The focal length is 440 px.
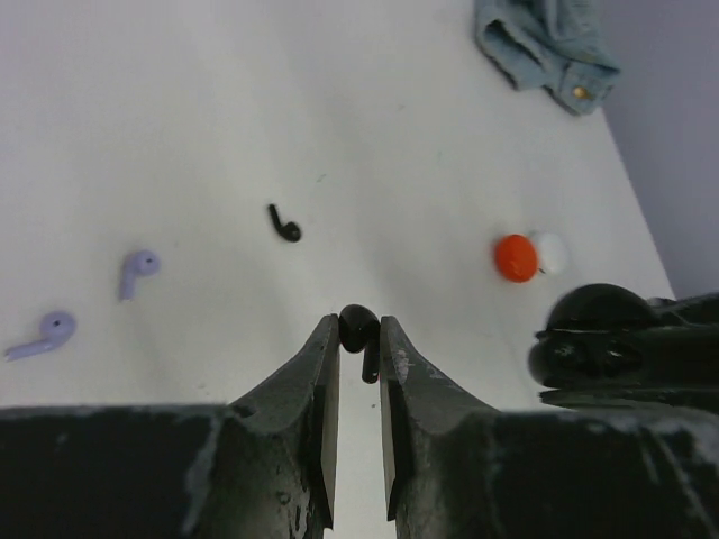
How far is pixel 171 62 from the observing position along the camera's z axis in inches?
11.90

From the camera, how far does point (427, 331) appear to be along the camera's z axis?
14.53 inches

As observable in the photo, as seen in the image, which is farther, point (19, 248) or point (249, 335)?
point (249, 335)

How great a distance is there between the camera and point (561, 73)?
55.2 centimetres

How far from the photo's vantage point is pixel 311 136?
0.351 meters

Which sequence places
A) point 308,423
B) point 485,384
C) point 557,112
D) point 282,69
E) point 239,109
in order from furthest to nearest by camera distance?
point 557,112 > point 485,384 > point 282,69 > point 239,109 > point 308,423

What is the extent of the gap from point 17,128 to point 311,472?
0.284 m

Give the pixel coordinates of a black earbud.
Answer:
(357,326)

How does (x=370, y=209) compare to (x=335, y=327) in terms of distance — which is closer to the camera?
(x=335, y=327)

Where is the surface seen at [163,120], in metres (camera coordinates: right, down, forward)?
(-0.135, -0.099, 0.290)

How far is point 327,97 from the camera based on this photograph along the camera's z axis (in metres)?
0.368

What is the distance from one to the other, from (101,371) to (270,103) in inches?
8.68

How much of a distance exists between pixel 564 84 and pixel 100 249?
554mm

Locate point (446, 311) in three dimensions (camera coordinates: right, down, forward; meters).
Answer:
(0.070, 0.038, 0.385)

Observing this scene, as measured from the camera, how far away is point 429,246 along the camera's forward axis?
391mm

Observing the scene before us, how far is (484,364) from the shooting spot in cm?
39.6

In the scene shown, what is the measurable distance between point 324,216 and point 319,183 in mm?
27

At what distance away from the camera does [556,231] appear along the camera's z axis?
0.503 metres
